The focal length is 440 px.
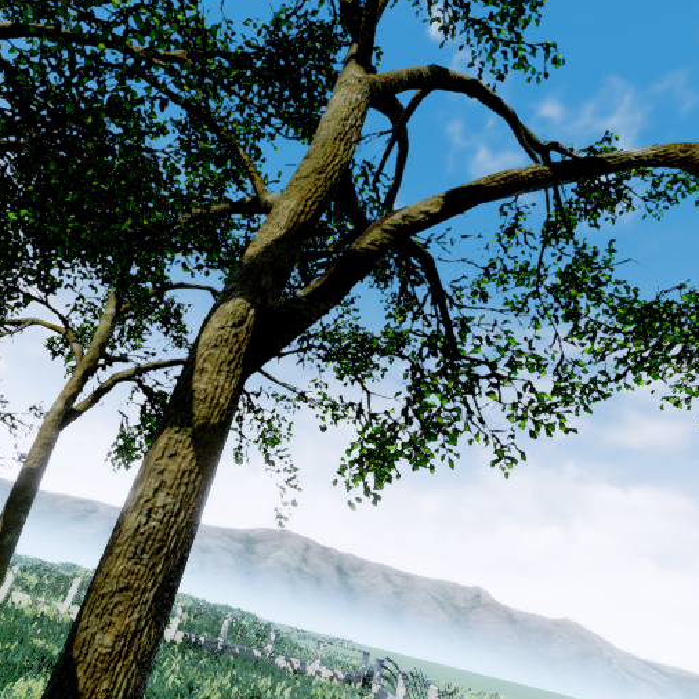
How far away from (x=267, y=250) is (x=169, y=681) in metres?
20.9

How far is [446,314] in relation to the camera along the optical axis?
26.8 ft

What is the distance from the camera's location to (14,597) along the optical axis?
23.7 meters

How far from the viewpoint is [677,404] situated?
21596 millimetres

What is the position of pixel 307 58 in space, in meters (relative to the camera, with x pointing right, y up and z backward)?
(-1.41, 9.44, -14.44)

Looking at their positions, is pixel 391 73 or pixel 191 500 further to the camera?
pixel 391 73

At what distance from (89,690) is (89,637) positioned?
0.39 m

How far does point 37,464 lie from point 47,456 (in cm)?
51

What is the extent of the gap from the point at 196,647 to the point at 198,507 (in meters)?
27.0

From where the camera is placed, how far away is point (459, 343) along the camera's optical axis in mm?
10193

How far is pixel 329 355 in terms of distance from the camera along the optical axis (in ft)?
84.1

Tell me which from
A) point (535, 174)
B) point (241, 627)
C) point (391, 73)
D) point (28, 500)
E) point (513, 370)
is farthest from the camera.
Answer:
point (241, 627)

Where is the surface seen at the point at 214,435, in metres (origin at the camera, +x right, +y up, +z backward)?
(-1.45, -0.92, -4.64)

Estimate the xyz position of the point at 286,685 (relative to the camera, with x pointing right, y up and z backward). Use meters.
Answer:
(-3.36, -17.71, -22.89)

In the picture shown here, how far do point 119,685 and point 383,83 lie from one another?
9060 mm

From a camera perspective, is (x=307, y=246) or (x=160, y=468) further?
(x=307, y=246)

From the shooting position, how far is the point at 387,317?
1034 centimetres

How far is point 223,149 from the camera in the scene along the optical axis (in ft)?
40.9

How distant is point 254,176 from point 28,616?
25.6 meters

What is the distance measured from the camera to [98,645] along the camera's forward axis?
3720 mm

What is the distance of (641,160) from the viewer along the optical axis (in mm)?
6299

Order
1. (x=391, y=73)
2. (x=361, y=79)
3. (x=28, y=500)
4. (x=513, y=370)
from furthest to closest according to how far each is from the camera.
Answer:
(x=28, y=500) > (x=513, y=370) > (x=391, y=73) > (x=361, y=79)

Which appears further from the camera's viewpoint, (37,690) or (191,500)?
(37,690)
